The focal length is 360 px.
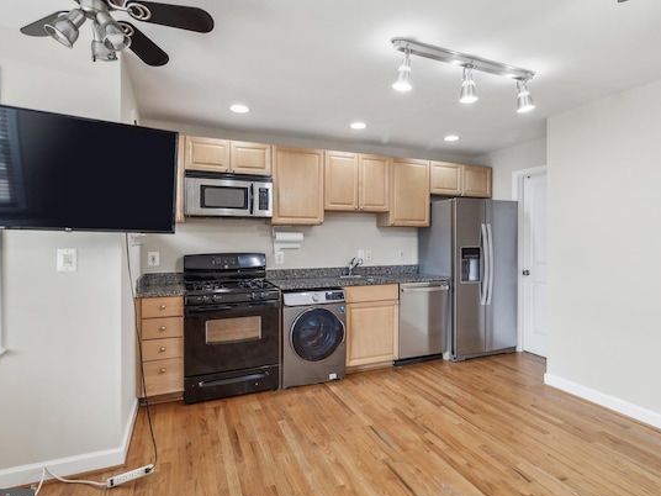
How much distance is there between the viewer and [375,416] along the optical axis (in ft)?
8.96

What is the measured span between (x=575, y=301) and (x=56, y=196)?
3.74 m

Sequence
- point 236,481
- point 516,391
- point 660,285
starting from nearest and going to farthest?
point 236,481 < point 660,285 < point 516,391

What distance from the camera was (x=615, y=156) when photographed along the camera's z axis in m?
2.77

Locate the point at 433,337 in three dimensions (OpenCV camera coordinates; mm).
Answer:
(1142, 989, 3947)

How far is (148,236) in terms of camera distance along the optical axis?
3491 mm

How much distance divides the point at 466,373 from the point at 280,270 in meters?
2.20

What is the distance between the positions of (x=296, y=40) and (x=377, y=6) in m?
0.54

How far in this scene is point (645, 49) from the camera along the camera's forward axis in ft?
6.93

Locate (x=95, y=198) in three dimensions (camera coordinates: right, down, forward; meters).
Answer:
(-1.17, -0.25, 1.86)

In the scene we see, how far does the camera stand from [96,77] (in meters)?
2.14

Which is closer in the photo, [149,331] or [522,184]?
[149,331]

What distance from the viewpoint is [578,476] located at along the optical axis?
6.46 feet

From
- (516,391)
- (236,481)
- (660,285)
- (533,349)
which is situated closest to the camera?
(236,481)

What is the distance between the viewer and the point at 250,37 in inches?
83.1

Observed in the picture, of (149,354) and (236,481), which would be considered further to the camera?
(149,354)

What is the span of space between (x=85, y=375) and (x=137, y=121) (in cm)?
212

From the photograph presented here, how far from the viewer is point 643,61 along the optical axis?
7.38 feet

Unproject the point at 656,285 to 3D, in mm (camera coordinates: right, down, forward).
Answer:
(2352, 272, 2520)

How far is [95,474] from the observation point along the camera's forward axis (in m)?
2.11

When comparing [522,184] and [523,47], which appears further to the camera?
[522,184]

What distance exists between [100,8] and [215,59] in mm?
943

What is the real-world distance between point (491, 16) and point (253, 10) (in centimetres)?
121
